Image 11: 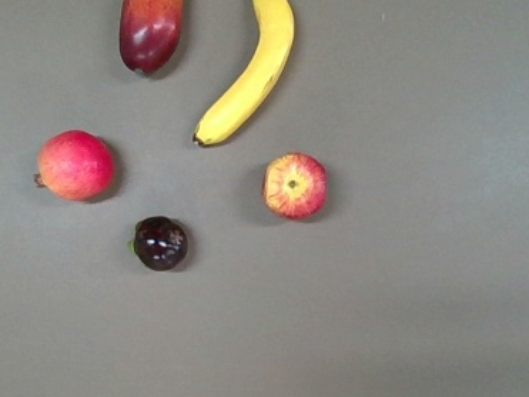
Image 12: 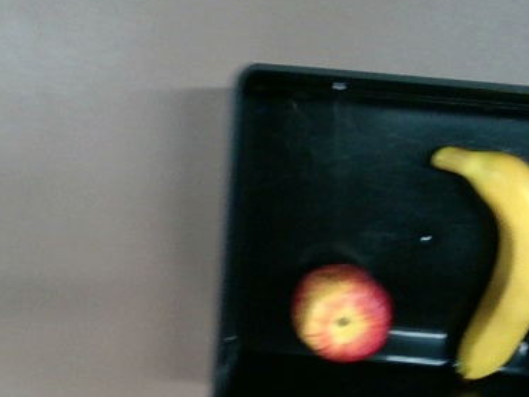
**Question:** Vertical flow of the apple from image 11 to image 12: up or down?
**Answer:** down

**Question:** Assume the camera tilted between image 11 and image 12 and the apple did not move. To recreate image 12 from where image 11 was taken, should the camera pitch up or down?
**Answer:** up

